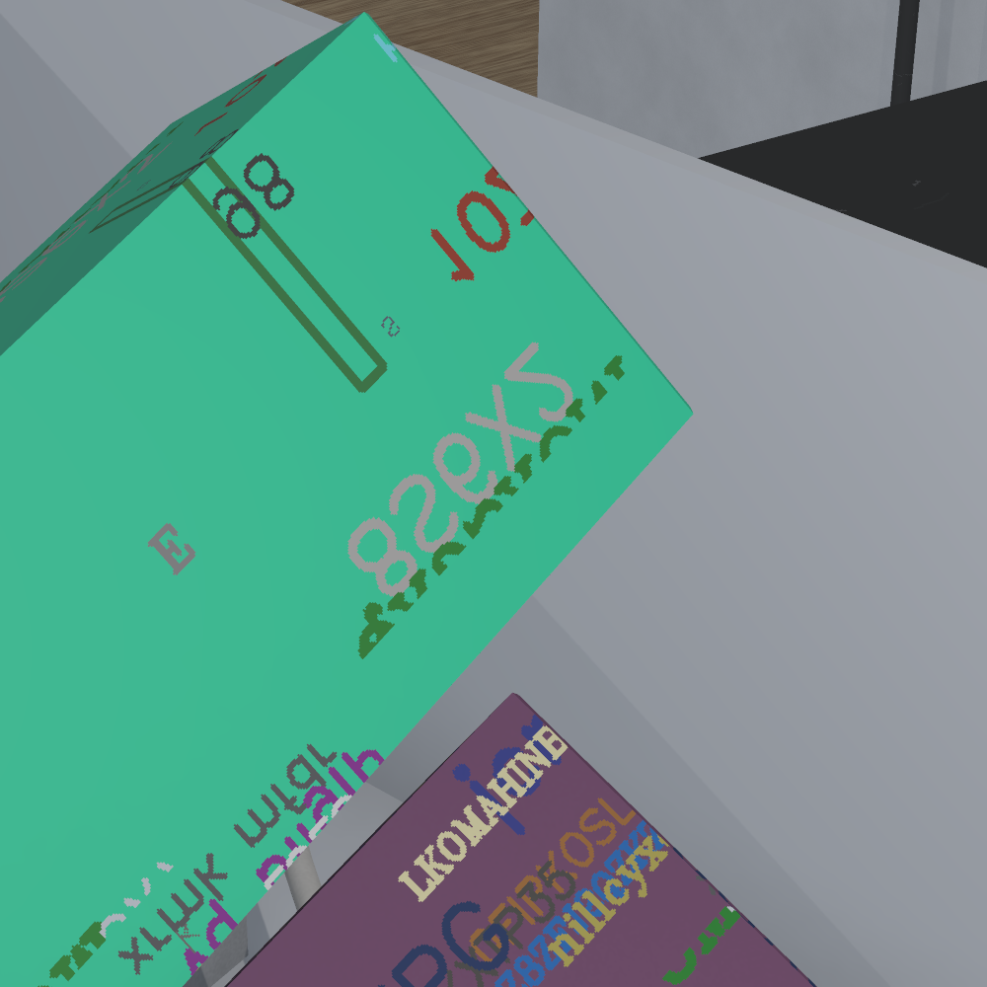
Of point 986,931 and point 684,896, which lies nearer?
point 684,896

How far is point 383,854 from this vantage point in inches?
16.04

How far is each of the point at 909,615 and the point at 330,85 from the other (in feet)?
0.504

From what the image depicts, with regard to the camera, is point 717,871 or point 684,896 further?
point 717,871

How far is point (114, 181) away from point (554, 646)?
15.1cm

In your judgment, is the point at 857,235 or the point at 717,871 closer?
the point at 857,235

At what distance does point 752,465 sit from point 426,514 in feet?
0.393

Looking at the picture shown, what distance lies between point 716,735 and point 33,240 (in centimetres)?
18.1

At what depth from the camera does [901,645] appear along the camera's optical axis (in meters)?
0.523

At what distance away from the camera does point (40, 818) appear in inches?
15.30

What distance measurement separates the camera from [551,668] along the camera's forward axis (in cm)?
58.6

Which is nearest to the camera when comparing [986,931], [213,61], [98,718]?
[98,718]

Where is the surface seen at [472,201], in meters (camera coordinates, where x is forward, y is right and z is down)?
(0.431, -0.003, -0.041)

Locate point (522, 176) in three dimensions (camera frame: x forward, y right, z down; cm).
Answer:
(53.5, 0.5, -5.5)

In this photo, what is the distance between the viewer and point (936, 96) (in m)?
0.919

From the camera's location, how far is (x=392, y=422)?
42.0 cm

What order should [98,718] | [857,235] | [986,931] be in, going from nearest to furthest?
[98,718] < [857,235] < [986,931]

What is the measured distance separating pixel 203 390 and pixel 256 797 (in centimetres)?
5.4

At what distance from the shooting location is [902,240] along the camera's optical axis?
49.0cm

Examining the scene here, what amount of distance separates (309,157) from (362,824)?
0.780 feet

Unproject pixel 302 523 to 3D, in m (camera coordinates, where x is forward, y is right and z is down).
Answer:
(0.412, -0.025, 0.004)

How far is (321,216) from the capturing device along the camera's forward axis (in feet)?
1.374

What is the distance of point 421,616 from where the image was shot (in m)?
0.419
